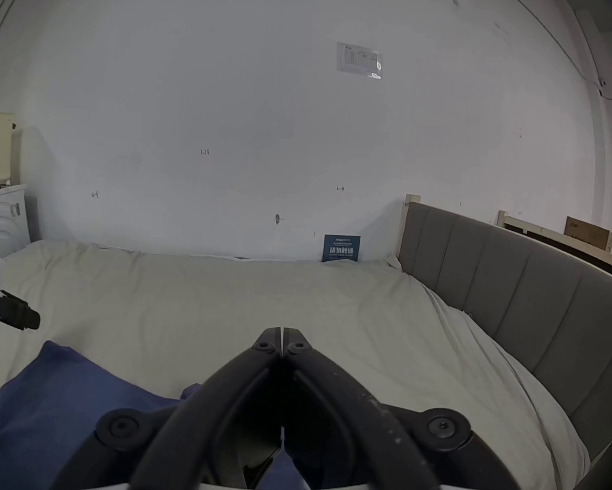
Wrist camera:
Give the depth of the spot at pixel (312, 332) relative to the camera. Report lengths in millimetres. Somewhere near 548 millimetres.
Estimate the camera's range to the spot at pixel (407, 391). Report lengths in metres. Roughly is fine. The spot at pixel (407, 391) sits about 0.37 metres away.
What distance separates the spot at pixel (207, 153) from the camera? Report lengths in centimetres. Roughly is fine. The spot at pixel (207, 153) sits about 89 centimetres away.
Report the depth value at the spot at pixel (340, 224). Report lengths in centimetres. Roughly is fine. Depth: 107 centimetres.
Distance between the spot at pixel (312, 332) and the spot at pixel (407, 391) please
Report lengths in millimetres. Around 268 millimetres.
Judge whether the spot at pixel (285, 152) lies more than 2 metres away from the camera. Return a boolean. False
